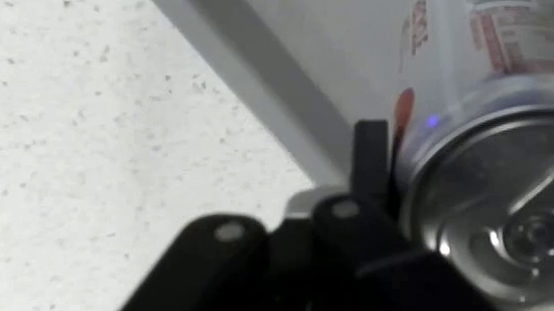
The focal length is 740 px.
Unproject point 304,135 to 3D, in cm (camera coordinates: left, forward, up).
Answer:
(-1.0, 26.1, 0.7)

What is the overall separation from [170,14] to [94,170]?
0.265 ft

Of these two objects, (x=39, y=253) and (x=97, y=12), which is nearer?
(x=97, y=12)

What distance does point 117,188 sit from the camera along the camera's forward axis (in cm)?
30.3

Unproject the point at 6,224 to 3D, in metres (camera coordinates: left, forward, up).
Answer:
(0.108, 0.322, -0.027)

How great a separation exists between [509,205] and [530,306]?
0.075 feet

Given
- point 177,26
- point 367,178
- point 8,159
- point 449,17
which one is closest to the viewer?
point 367,178

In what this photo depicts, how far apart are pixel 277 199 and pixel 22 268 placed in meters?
0.116

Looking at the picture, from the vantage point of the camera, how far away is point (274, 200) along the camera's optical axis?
11.42 inches

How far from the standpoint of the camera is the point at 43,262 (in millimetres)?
326

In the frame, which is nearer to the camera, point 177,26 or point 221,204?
point 177,26

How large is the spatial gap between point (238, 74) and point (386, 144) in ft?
0.378

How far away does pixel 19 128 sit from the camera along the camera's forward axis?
300 mm

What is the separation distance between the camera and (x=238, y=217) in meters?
0.124

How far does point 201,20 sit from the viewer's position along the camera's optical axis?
24.9 centimetres

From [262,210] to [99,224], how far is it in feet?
0.222

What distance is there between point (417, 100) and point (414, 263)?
5.9cm

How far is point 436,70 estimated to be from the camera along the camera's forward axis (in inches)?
6.11

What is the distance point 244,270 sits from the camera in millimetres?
112

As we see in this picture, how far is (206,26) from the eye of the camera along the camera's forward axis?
25.0 cm

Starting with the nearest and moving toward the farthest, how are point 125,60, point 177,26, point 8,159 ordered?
1. point 177,26
2. point 125,60
3. point 8,159

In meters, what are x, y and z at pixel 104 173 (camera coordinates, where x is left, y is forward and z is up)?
(0.066, 0.301, -0.006)

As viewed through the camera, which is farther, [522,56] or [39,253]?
[39,253]
